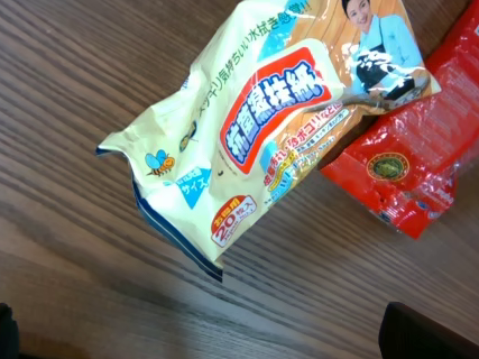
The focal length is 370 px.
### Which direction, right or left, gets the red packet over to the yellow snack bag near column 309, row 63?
left

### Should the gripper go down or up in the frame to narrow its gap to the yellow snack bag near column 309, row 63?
up

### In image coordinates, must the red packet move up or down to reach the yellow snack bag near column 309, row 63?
up

